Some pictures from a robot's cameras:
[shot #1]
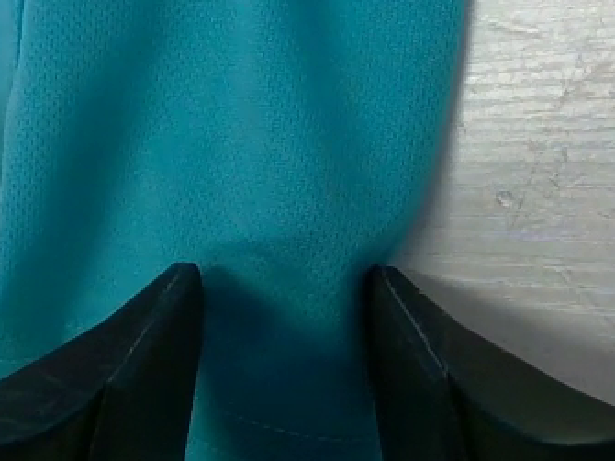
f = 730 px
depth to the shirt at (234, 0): 147 millimeters
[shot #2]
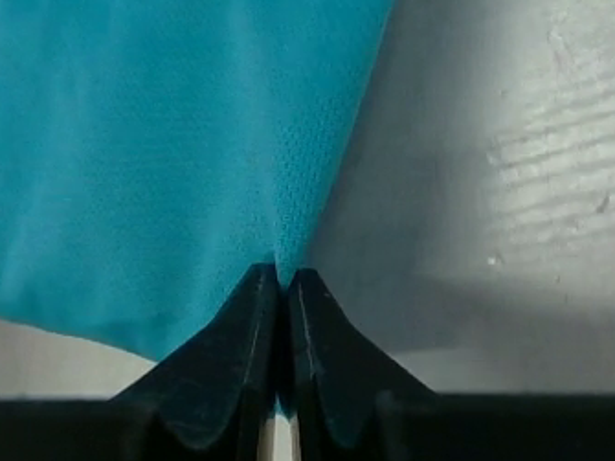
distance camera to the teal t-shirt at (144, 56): 185 millimeters
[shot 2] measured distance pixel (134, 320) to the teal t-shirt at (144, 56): 68 millimeters
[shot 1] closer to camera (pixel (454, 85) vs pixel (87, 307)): Pixel (454, 85)
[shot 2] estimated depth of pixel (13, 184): 207 millimeters
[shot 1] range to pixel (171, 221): 157 millimeters
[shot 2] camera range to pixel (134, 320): 186 millimeters
